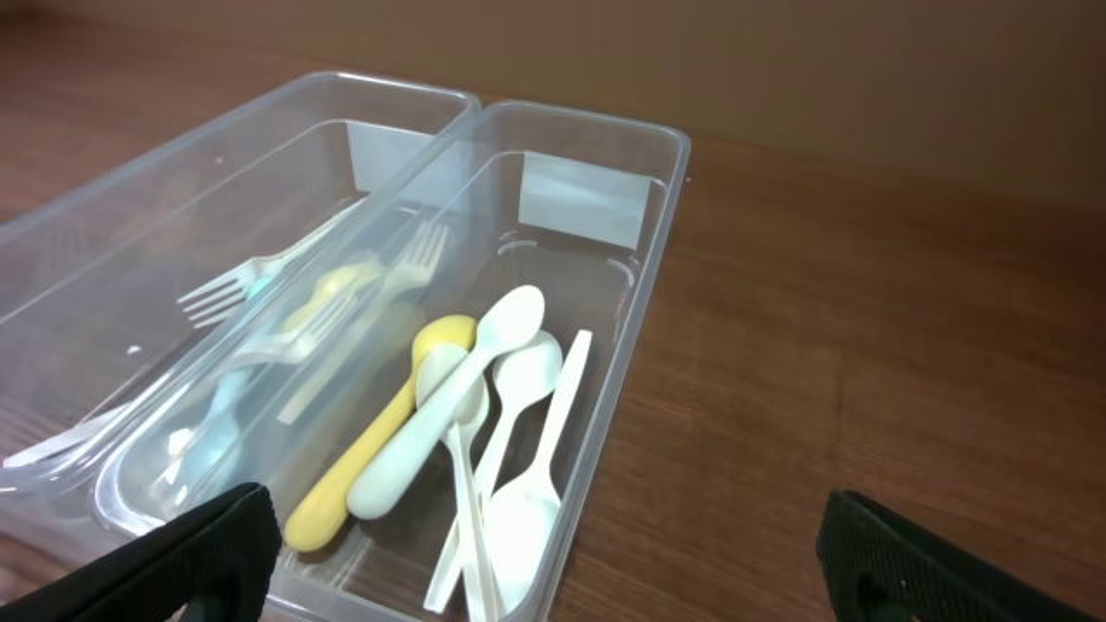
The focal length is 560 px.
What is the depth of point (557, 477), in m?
0.270
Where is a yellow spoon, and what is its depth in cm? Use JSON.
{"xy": [317, 519], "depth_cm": 23.7}
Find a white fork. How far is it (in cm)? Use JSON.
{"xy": [213, 301], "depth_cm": 34.6}
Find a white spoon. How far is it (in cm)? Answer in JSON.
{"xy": [508, 325], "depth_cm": 31.7}
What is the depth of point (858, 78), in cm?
50.3
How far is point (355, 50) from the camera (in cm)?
67.3
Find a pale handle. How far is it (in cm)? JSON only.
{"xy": [386, 477], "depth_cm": 24.6}
